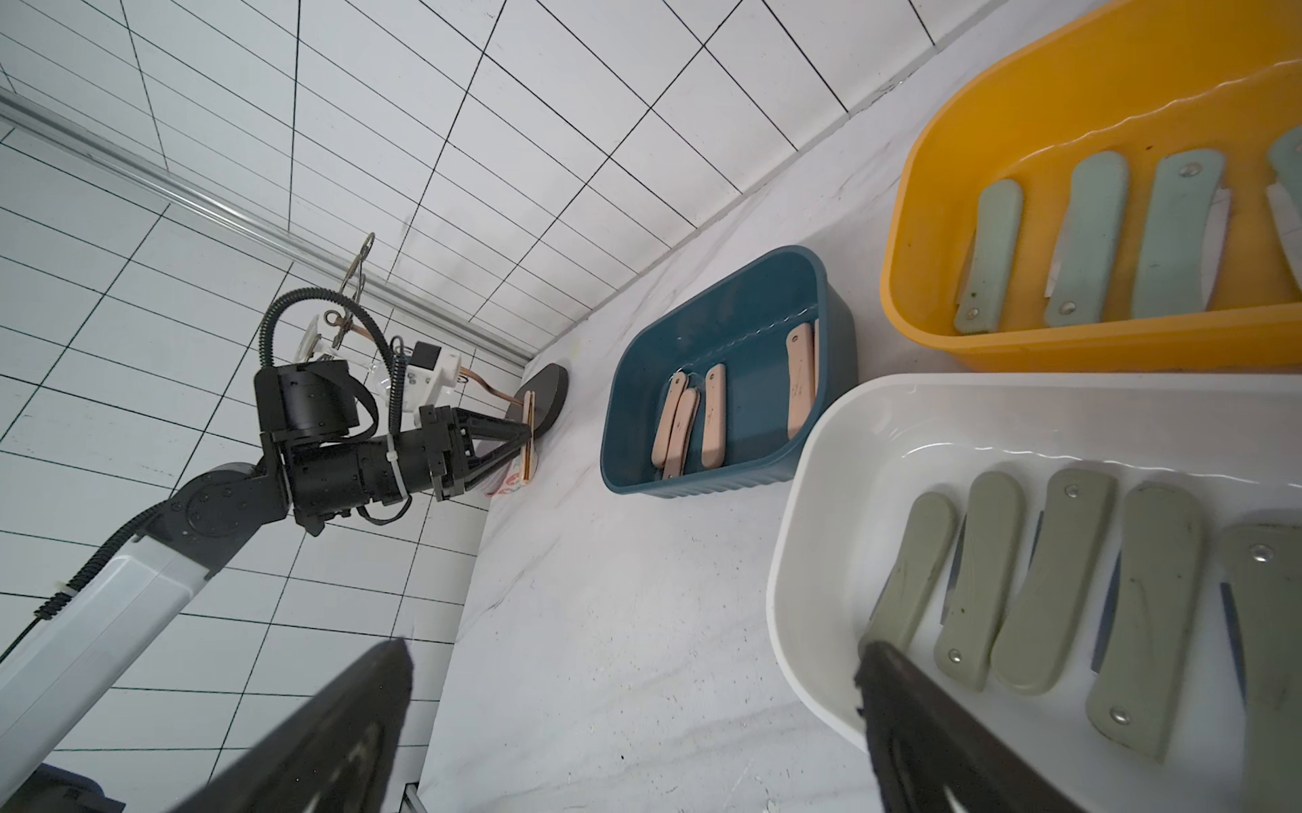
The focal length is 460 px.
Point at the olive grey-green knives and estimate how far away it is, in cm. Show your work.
Position in the image: (1056, 576)
Edges: (1016, 691), (1092, 470)
Span in pixels = sqrt((1092 - 1016)^2 + (691 - 470)^2) = 234 px
True span ≈ 9.9 cm
Depth = focal length * true span / span in pixels = 460 * 9.9 / 234 = 19.5 cm
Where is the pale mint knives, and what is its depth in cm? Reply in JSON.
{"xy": [1092, 239], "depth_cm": 23.6}
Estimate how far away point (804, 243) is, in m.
0.424
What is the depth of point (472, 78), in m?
0.493
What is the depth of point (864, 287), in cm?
35.4
